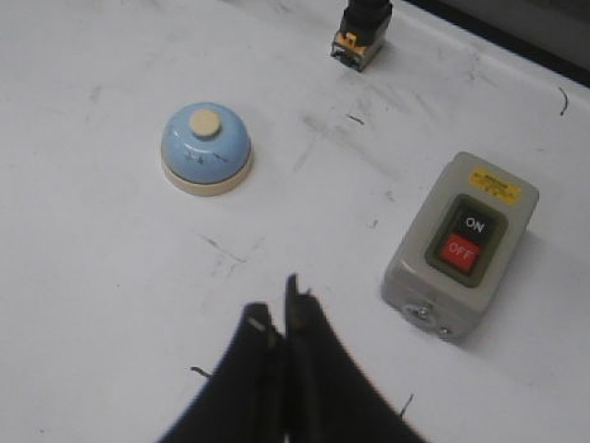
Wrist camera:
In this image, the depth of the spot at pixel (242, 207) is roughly 41 cm.
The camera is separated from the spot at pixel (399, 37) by 50 cm.
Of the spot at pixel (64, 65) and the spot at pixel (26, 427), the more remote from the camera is the spot at pixel (64, 65).
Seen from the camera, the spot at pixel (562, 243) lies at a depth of 43 cm.
